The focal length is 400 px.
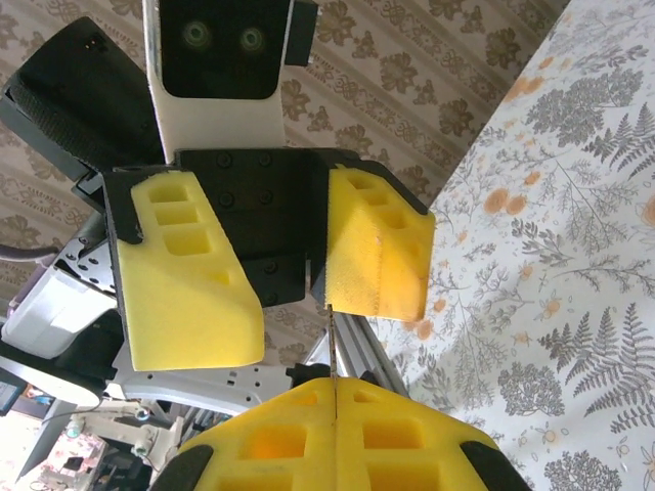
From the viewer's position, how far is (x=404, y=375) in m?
0.537

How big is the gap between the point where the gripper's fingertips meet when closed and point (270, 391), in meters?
0.376

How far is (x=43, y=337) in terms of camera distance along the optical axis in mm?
357

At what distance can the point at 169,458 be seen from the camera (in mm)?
1204

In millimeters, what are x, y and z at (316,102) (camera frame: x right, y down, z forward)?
(-23, -242, 679)

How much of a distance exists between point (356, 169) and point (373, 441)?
0.104 m

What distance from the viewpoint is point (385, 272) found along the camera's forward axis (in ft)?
0.406

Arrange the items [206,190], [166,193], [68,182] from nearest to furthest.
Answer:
[166,193] → [206,190] → [68,182]

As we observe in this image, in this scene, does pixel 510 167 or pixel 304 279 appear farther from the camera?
pixel 510 167

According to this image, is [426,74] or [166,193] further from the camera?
[426,74]

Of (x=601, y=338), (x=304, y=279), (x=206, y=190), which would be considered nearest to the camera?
(x=206, y=190)

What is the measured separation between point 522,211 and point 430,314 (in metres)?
0.181

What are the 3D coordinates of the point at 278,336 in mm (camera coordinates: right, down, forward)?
(-104, 184, 809)

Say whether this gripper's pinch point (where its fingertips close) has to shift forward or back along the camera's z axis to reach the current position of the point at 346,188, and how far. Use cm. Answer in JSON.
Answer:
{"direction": "forward", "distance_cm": 4.7}

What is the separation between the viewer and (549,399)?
0.354 metres

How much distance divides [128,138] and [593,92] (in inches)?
20.92

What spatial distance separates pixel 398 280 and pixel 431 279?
19.30 inches

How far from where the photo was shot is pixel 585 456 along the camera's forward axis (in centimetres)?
30.8

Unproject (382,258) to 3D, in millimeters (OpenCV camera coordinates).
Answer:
(16, 4, 124)

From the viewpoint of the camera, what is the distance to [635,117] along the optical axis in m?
0.417

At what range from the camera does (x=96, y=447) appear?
3.243m

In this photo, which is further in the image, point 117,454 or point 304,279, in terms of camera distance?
point 117,454

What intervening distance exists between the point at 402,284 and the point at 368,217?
0.025 meters

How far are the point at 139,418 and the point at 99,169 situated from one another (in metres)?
1.290

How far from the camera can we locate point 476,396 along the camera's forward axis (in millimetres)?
422

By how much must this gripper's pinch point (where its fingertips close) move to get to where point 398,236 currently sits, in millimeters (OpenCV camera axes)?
(19, -38, 28)

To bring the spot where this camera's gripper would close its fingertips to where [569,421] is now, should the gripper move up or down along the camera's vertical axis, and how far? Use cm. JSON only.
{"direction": "down", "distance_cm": 11.2}
